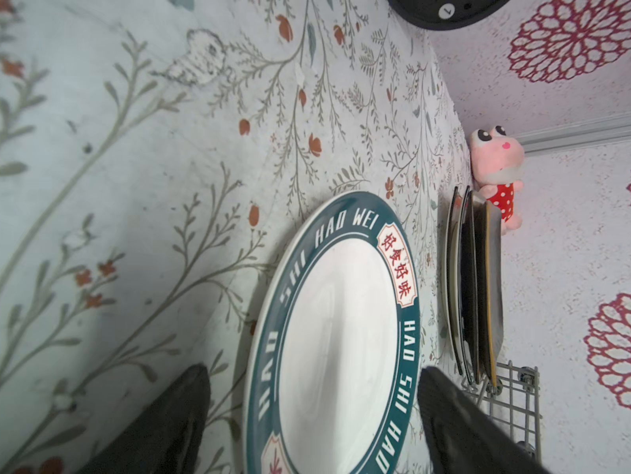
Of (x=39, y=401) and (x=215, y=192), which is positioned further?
(x=215, y=192)

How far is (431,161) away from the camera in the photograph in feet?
1.094

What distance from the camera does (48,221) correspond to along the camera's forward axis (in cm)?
6.9

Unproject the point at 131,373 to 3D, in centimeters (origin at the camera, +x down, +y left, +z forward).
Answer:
(4.0, 5.7, 8.3)

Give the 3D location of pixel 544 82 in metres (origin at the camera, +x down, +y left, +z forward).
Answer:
(-0.256, -0.404, 0.463)

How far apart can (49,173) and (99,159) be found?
0.039 ft

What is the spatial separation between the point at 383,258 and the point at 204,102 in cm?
15.2

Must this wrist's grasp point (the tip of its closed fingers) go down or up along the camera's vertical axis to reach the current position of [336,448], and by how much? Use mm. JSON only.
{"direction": "down", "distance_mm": 62}

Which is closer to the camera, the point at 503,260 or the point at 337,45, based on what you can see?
the point at 337,45

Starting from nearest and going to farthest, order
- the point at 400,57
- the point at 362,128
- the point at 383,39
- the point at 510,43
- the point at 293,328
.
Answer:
the point at 293,328 → the point at 362,128 → the point at 383,39 → the point at 400,57 → the point at 510,43

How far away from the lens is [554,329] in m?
0.517

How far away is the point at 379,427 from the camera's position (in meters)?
0.187

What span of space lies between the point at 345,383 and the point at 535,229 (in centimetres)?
62.0

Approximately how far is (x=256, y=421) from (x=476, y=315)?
0.940 feet

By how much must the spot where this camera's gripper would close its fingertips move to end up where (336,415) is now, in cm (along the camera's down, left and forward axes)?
(4.6, -1.3, 5.6)

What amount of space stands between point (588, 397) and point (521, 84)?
20.90 inches

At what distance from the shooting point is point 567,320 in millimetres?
509

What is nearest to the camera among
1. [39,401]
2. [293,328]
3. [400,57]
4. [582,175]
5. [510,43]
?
[39,401]

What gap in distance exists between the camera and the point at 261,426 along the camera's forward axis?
0.102 m

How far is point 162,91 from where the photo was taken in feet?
0.296

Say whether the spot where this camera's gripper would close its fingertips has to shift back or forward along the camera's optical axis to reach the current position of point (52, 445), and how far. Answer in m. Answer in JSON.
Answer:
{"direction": "back", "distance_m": 0.026}

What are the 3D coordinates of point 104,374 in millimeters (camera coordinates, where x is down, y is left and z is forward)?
(37, 61, 78)

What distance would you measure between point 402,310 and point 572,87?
545mm

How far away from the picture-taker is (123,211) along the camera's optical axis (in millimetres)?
82

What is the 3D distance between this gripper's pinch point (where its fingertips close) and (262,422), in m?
0.027

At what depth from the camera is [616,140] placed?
1.695ft

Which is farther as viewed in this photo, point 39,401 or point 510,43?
point 510,43
